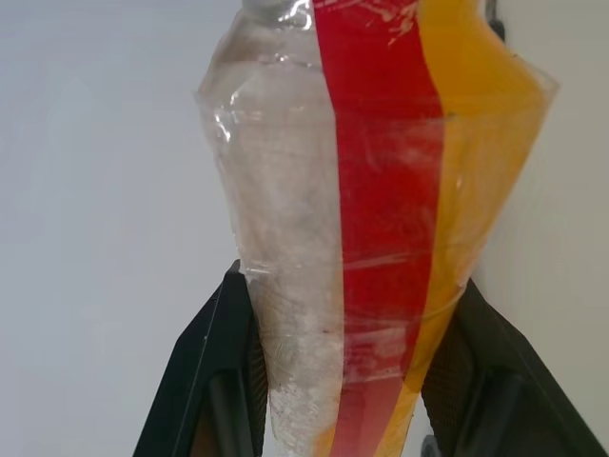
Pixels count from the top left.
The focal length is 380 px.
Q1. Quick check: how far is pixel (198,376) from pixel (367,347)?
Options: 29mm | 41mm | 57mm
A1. 29mm

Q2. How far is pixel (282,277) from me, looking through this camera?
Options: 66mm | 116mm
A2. 66mm

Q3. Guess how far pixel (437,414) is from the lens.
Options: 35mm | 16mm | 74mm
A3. 74mm

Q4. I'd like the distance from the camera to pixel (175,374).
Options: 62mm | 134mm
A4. 62mm

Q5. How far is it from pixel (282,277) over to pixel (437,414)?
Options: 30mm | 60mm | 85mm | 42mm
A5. 42mm

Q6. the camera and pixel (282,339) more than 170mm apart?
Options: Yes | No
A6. No

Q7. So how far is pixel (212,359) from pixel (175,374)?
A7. 7mm

